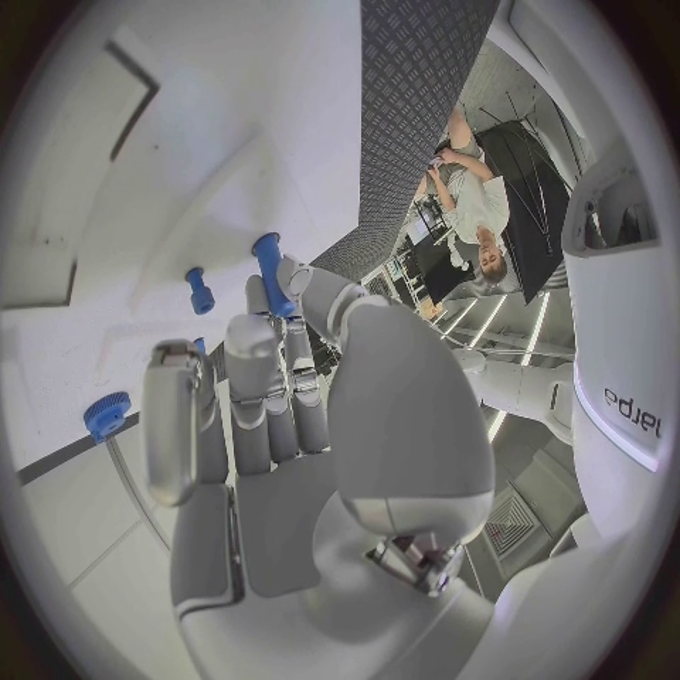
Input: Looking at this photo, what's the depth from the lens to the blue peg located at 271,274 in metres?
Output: About 0.113 m.
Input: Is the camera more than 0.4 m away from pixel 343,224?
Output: No.
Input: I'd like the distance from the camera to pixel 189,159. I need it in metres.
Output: About 0.046 m.
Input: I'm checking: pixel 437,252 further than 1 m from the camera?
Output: Yes.
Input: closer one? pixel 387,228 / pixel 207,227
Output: Pixel 207,227.
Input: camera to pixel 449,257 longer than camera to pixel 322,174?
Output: Yes.
